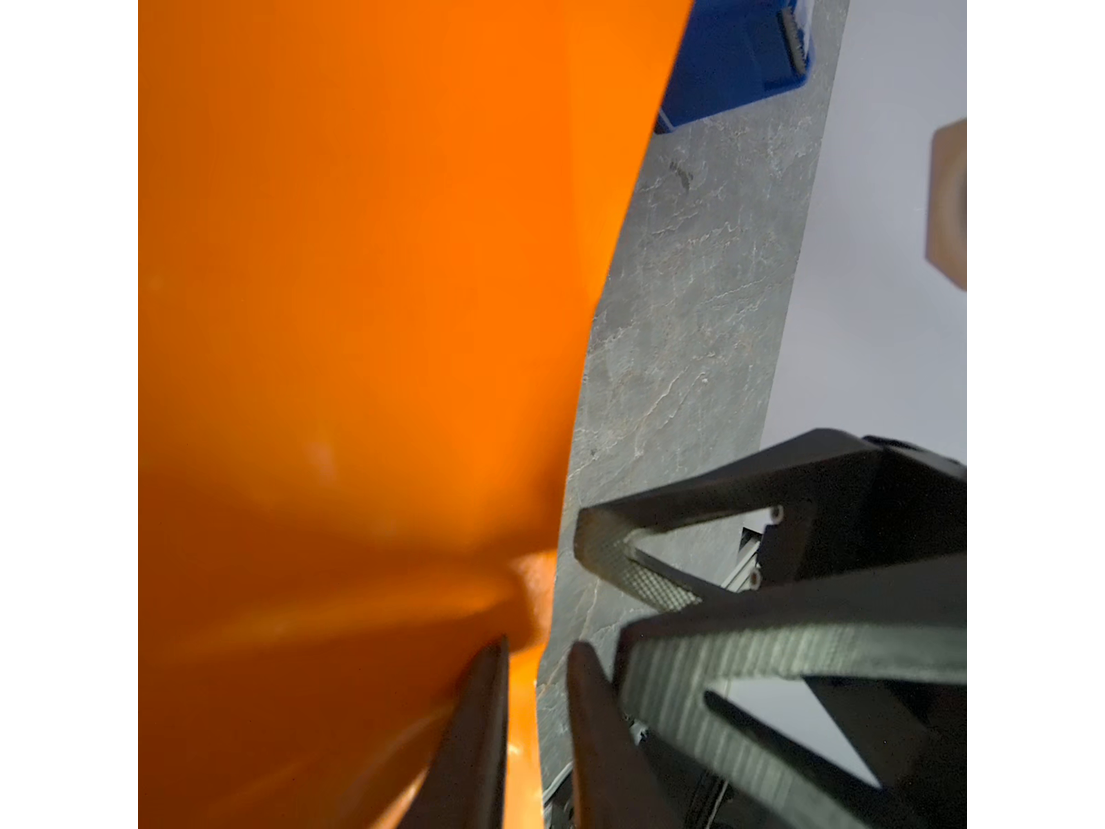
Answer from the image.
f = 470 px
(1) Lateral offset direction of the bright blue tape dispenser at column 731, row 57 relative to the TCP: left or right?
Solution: right
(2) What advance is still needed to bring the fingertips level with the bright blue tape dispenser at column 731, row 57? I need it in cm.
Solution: 14.6 centimeters
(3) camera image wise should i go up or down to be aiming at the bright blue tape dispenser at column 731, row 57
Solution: up
